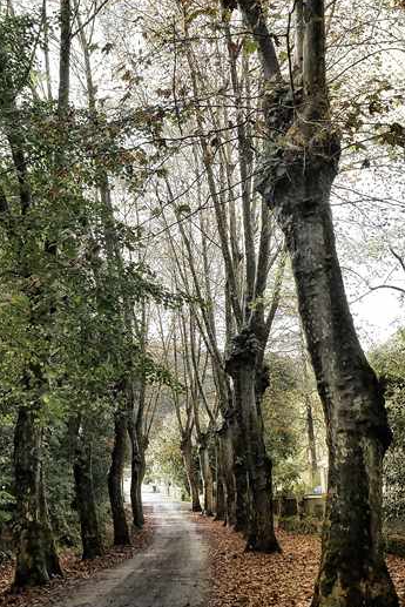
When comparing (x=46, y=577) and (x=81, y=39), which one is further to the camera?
(x=81, y=39)

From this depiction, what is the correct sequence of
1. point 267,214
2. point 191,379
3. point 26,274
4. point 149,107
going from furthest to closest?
point 191,379 > point 267,214 > point 26,274 > point 149,107

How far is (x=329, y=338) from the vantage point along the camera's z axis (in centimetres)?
707

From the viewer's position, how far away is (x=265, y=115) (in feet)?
25.3

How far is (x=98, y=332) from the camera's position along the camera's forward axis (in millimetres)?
9428

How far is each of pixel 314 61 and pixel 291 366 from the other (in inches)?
1093

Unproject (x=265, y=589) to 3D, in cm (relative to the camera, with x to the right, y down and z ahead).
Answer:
(109, 495, 1036)

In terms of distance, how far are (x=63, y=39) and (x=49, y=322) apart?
6.63 m

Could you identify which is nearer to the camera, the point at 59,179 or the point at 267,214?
the point at 59,179

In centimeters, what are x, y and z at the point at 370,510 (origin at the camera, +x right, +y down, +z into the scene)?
(185, 228, 662)

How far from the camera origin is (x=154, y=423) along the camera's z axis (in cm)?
5554

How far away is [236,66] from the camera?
13122 mm

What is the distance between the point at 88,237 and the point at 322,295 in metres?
3.24

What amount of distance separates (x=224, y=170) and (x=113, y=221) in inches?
289

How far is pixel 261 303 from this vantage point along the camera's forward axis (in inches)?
601

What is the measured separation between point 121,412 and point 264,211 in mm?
7124

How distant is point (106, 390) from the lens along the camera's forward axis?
10838 mm

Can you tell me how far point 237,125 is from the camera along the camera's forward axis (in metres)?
5.53

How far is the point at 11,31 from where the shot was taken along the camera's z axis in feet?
32.2

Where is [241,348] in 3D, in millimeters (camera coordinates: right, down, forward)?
(1044, 1196, 15880)

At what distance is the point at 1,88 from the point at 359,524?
8.18 metres

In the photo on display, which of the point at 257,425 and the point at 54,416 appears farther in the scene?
the point at 257,425

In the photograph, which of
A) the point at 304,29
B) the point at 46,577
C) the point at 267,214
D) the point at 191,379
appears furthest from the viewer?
the point at 191,379
